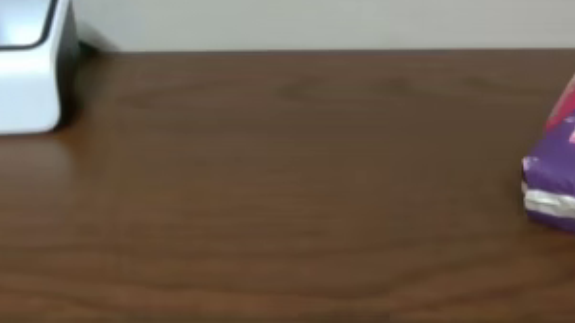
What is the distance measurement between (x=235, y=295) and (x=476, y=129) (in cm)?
24.6

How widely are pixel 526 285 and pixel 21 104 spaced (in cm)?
36.2

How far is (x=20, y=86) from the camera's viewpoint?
0.446 meters

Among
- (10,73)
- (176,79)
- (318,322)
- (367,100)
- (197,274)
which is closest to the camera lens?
(318,322)

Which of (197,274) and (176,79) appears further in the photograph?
(176,79)

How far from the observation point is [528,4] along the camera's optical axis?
584 millimetres

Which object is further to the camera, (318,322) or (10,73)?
(10,73)

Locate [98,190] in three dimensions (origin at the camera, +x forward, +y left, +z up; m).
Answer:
(0.415, 0.128, -0.019)

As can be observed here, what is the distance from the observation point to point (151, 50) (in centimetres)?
60.9

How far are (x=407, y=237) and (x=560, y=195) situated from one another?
8.9 cm

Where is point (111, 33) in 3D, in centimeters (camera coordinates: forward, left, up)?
(59.8, 17.3, 12.6)

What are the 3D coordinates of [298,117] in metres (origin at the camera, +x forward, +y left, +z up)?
(0.497, -0.008, 0.035)

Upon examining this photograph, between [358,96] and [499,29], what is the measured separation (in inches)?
6.88

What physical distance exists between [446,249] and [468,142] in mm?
127

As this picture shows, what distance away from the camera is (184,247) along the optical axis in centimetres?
36.6

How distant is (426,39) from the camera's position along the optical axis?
602mm

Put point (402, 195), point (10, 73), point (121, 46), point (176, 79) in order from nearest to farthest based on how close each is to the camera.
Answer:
point (402, 195) → point (10, 73) → point (176, 79) → point (121, 46)

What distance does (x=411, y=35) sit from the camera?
60.0 centimetres

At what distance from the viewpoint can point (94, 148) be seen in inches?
18.11

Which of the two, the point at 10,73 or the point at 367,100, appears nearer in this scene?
the point at 10,73

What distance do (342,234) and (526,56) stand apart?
322 mm

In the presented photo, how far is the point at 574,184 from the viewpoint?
1.160 ft

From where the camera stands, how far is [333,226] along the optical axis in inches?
15.06
